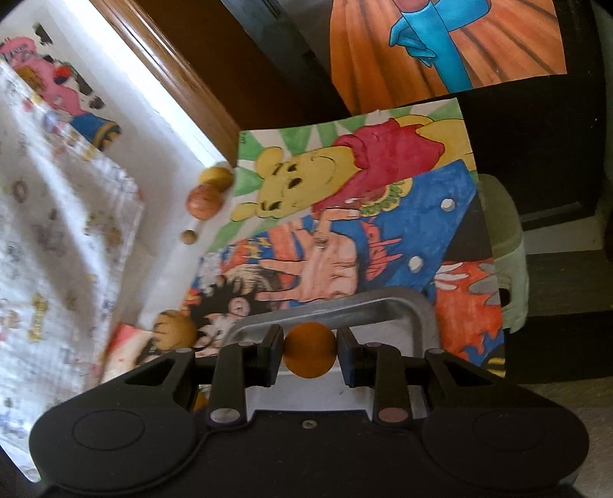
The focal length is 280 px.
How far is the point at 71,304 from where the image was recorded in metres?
0.313

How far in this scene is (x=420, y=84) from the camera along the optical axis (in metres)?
0.516

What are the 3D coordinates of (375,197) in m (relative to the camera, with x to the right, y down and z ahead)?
(0.056, -0.056, 0.235)

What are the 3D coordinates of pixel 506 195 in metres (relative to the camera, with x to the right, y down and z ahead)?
(0.415, -0.143, 0.489)

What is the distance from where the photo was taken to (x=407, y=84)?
52.4 centimetres

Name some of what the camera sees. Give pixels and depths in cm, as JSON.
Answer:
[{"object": "smaller orange fruit", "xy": [310, 349], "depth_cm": 11.4}]

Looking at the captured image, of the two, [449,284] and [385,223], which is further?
[385,223]

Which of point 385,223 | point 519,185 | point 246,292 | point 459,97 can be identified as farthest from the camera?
point 519,185

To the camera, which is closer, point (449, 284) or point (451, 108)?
point (449, 284)

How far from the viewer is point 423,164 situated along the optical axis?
285 mm

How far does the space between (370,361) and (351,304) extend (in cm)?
12.2

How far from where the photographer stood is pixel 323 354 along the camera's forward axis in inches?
4.50

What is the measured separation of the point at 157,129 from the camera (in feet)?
1.519

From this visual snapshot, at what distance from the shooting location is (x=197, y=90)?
402mm

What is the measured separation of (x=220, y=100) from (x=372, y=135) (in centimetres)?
27.2

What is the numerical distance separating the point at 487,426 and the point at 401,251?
17.8 cm

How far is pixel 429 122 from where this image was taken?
0.326 metres

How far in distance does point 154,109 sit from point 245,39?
251 millimetres
